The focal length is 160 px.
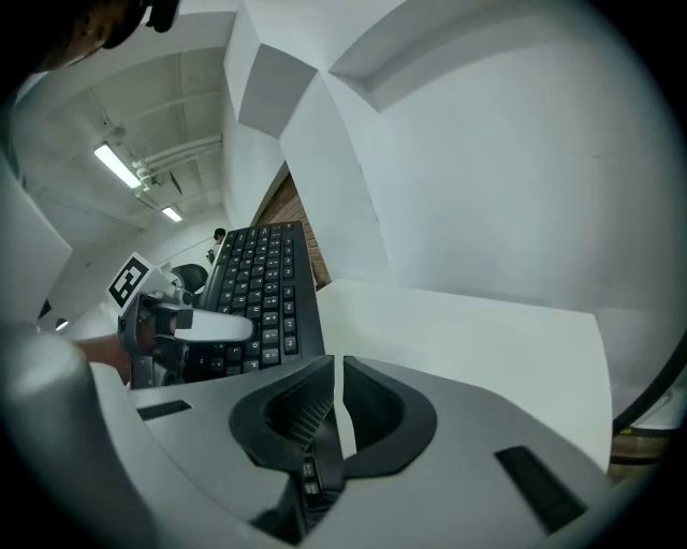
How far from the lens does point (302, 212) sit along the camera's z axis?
1.154 m

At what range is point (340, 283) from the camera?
67.4 centimetres

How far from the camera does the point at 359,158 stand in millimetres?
376

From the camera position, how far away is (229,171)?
190.7 cm

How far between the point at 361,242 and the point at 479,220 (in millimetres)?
344

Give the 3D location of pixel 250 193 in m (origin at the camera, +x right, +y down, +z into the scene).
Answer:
(-0.970, -0.864, 1.489)

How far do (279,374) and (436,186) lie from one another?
1.289ft

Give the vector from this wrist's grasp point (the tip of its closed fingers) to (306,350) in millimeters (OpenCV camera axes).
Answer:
(-24, 13, 25)

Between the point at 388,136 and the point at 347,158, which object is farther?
the point at 347,158

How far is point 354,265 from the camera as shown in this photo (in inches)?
24.12

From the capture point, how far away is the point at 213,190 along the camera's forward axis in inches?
129.04

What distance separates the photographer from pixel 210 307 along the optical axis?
0.483 ft

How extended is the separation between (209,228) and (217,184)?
5.618ft

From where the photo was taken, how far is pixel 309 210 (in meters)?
0.687

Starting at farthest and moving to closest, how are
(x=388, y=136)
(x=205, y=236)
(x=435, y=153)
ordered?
(x=205, y=236) > (x=388, y=136) > (x=435, y=153)

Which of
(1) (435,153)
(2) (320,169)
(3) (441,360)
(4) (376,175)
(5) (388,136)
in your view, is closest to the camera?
(3) (441,360)

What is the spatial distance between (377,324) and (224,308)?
0.319m

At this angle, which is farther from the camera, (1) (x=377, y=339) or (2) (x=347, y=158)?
(2) (x=347, y=158)

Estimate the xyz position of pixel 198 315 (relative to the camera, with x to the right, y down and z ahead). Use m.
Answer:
(-0.120, 0.035, 0.107)

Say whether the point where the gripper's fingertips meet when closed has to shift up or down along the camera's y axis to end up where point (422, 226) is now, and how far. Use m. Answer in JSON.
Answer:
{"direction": "up", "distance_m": 0.165}

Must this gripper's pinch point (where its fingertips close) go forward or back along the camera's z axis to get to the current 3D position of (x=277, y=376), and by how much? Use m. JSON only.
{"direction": "back", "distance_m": 0.034}

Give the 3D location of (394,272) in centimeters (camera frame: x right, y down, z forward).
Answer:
(16.0, -0.4, 47.5)

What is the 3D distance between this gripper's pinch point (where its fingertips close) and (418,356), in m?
0.222

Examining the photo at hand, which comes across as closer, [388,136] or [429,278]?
[388,136]

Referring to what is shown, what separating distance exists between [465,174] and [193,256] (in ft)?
20.901

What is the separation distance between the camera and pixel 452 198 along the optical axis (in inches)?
10.81

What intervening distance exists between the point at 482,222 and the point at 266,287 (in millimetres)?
386
